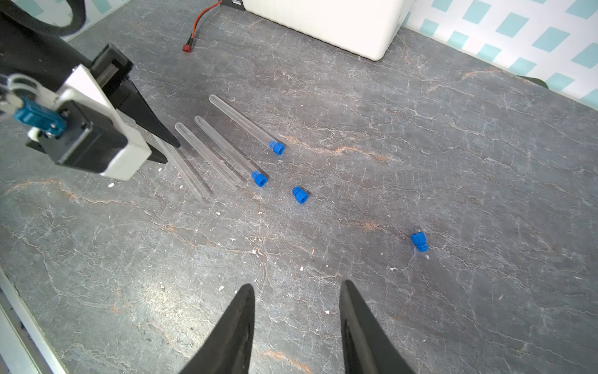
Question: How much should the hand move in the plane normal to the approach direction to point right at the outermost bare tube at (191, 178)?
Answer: Left: 0.156 m, down: 0.047 m.

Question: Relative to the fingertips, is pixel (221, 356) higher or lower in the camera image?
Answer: Lower.

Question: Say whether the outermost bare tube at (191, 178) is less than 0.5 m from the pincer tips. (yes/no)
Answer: Yes.

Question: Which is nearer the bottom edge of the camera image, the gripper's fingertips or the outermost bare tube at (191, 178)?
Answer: The gripper's fingertips.

